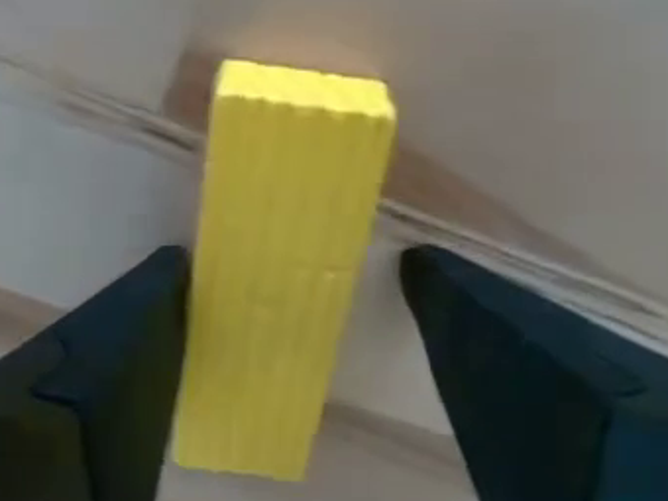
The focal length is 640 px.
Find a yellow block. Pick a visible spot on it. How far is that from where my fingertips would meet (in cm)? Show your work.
Where the fingertips would meet: pixel (316, 269), depth ≈ 10.9 cm
Yellow block: pixel (301, 120), depth ≈ 7.6 cm
Forward = object depth - fingertip depth = 7.6 - 10.9 = -3.3 cm
Right of the fingertips ≈ -0.5 cm
Down from the fingertips ≈ -2.3 cm
Distance = √(forward² + right² + down²) = √((-3.3)² + (-0.5)² + (-2.3)²) = 4.1 cm
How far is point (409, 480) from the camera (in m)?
0.122
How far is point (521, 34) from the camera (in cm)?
8.3
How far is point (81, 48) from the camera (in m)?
0.084
